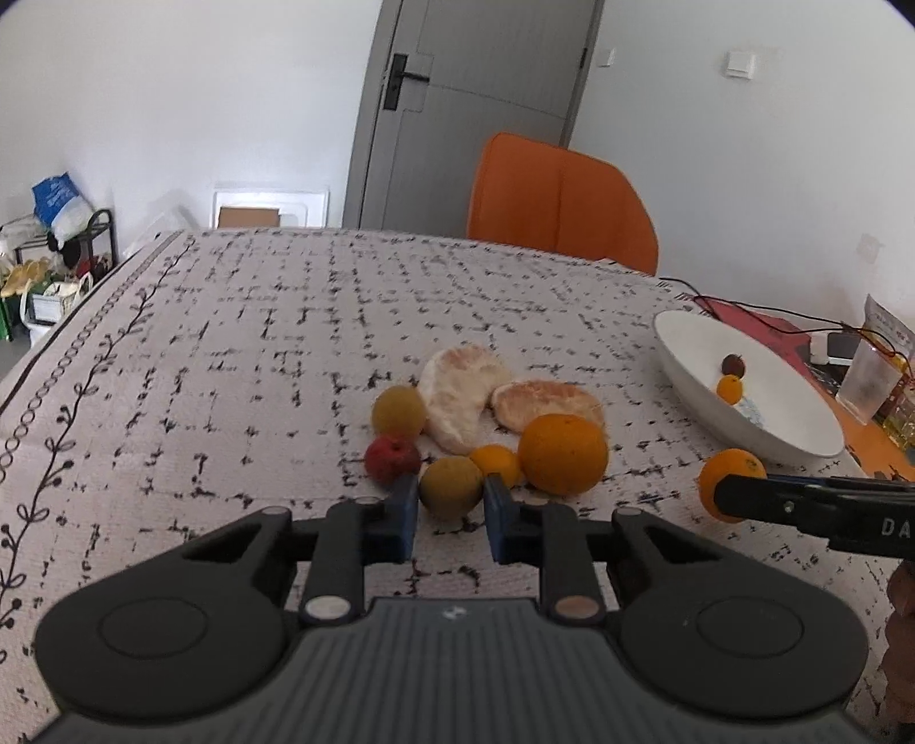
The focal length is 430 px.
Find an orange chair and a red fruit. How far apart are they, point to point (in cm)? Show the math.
Orange chair: pixel (561, 201), depth ≈ 81.7 cm
Red fruit: pixel (392, 458), depth ≈ 17.5 cm
Gap across the image ≈ 48.1 cm
Depth gap = 81.7 - 17.5 = 64.2 cm
Distance = sqrt(gap across the image^2 + depth gap^2) = sqrt(48.1^2 + 64.2^2) = 80.2 cm
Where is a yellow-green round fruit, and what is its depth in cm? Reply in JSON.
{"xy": [450, 487], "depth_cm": 14.4}
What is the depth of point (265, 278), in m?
0.323
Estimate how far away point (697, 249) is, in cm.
104.9
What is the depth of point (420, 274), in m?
0.385
